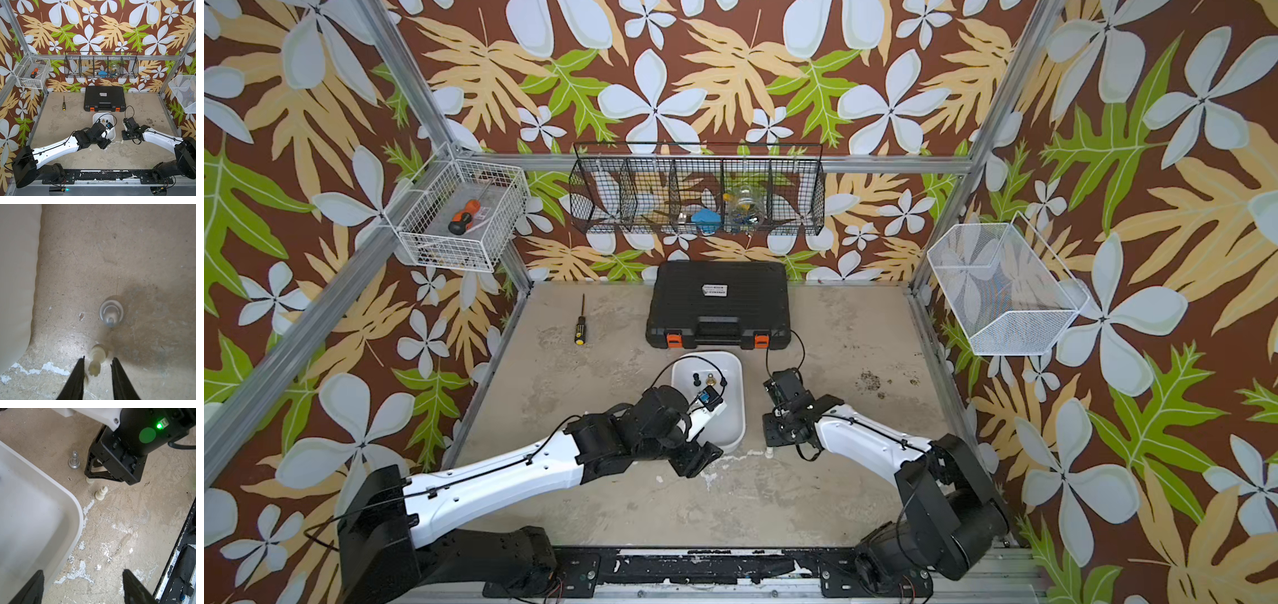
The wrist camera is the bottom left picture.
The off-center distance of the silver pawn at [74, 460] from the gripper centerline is 22 millimetres left.
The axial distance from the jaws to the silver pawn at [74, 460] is 205 millimetres.
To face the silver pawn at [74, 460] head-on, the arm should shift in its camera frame up.
